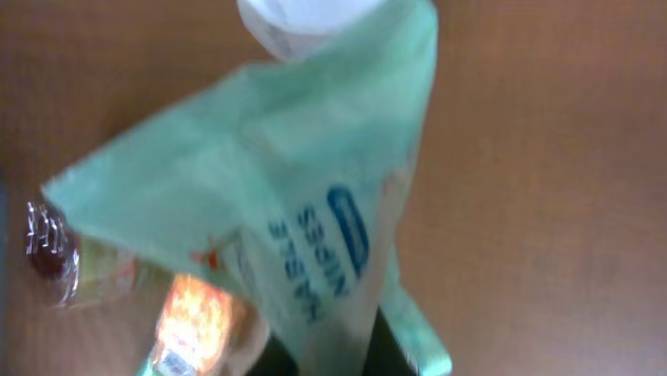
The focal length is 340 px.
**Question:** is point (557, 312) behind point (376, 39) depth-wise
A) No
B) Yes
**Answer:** A

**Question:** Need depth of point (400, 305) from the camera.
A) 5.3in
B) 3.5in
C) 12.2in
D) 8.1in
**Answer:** D

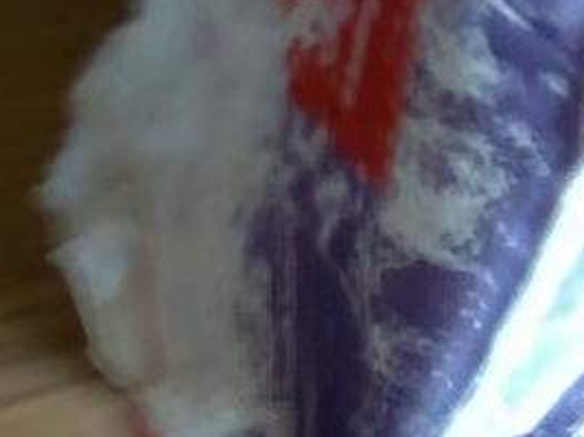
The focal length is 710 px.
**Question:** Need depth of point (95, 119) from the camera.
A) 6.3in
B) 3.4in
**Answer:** A

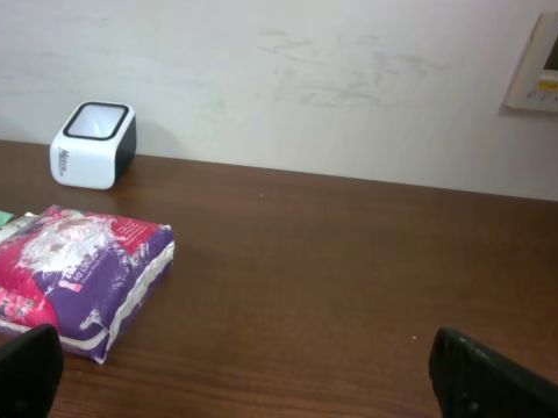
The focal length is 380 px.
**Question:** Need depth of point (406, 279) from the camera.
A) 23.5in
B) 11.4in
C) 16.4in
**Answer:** C

